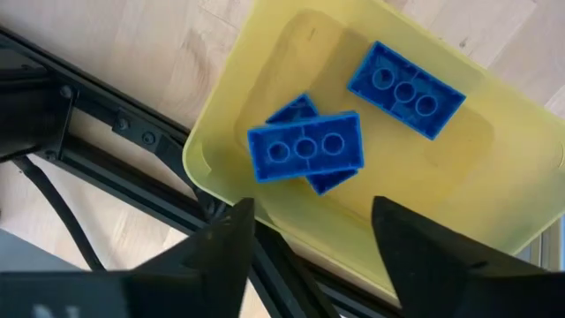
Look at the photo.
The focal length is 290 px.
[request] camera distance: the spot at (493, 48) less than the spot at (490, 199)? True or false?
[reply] True
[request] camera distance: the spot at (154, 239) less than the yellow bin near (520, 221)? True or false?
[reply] False
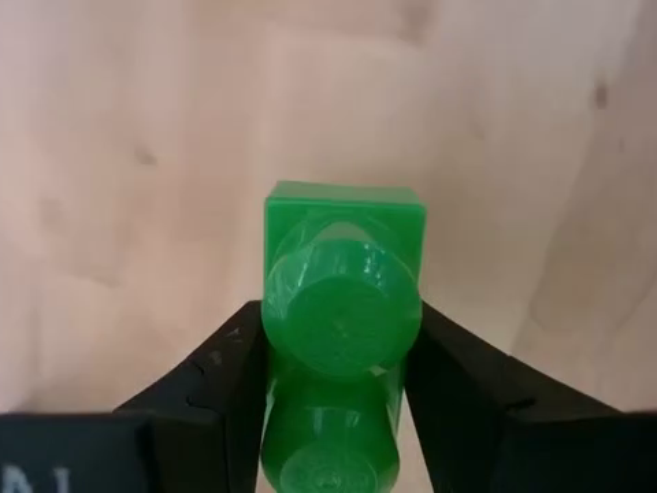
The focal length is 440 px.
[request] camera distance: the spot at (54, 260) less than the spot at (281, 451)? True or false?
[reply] False
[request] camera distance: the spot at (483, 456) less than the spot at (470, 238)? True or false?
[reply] True
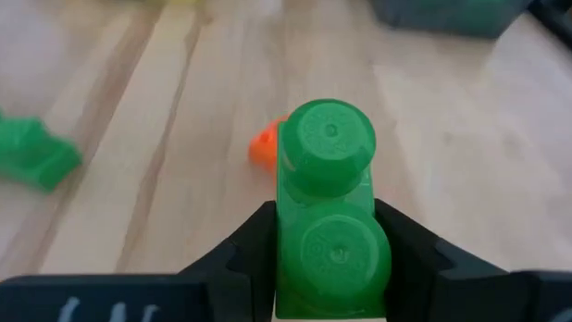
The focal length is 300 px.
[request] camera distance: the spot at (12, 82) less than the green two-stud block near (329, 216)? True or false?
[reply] False
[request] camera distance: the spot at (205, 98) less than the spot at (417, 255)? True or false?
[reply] False
